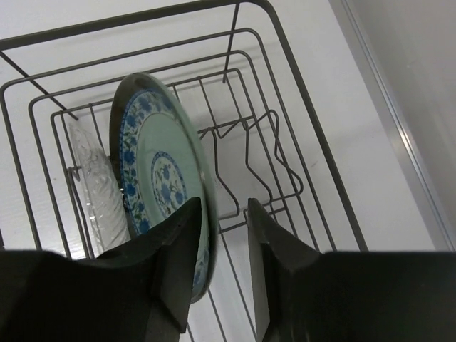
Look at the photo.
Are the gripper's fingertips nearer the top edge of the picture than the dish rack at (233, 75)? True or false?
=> False
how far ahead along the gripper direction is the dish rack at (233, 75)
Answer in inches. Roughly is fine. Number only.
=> 9
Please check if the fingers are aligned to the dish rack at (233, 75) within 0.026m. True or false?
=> False
